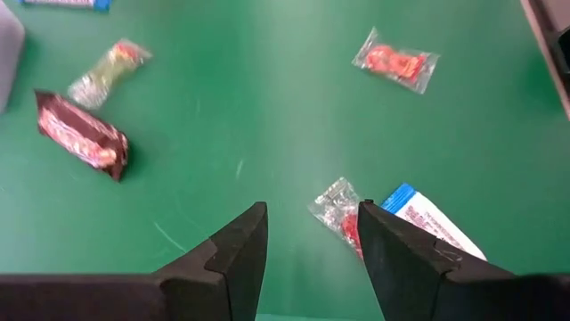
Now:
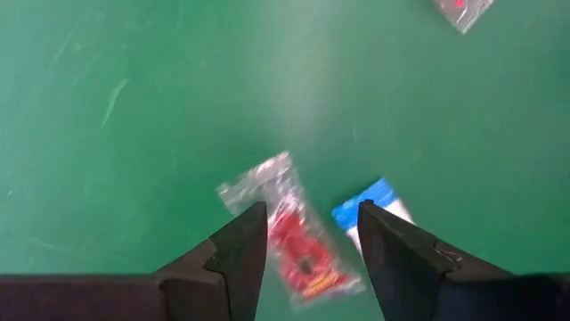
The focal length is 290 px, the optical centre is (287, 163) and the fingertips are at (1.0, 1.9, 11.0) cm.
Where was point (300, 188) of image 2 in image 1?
[355, 195]
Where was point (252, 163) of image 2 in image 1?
[324, 187]
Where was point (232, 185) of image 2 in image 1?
[316, 203]
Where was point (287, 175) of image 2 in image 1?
[346, 190]
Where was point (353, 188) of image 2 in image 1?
[388, 190]
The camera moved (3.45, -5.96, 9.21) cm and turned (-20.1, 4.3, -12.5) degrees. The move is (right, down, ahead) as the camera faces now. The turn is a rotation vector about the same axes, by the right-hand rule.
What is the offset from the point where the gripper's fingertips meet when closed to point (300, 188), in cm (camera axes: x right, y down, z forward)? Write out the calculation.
Same point in image 1: (355, 195)
Lens distortion: small
Corrected for the turn = (355, 195) rotated by (20.1, -4.3, 12.5) degrees = (336, 105)
Shift in y = 105 - 188 = -83 px
Pixels from centre = 105 - 163 = -58 px
Depth = (focal length * move down - pixels from centre * move ahead) / shift = (290 * (-5.96) - (-58) * 9.21) / (-83) = (-1728.4 - (-534.18)) / (-83) = -1194.22 / (-83) = 14.4 cm
Right of the camera = (x - centre x) * depth / focal length = (300 - 287) * 14.4 / 290 = 0.6 cm
Down from the camera = (y - centre y) * depth / focal length = (188 - 163) * 14.4 / 290 = 1.2 cm
Offset = (right, down, depth) - fingertips = (0.6, 1.2, 14.4) - (1.0, 1.9, 11.0) = (-0.4, -0.7, 3.4) cm
Between the fingers? no
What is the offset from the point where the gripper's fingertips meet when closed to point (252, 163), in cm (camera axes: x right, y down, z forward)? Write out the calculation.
Same point in image 1: (324, 187)
Lens distortion: small
Corrected for the turn = (324, 187) rotated by (20.1, -4.3, 12.5) degrees = (308, 90)
Shift in y = 90 - 163 = -73 px
Pixels from centre = 90 - 163 = -73 px
Depth = (focal length * move down - pixels from centre * move ahead) / shift = (290 * (-5.96) - (-73) * 9.21) / (-73) = (-1728.4 - (-672.33)) / (-73) = -1056.07 / (-73) = 14.5 cm
Right of the camera = (x - centre x) * depth / focal length = (252 - 287) * 14.5 / 290 = -1.8 cm
Down from the camera = (y - centre y) * depth / focal length = (163 - 163) * 14.5 / 290 = 0.0 cm
Offset = (right, down, depth) - fingertips = (-1.8, 0.0, 14.5) - (1.0, 1.9, 11.0) = (-2.8, -1.9, 3.5) cm
Between the fingers? no
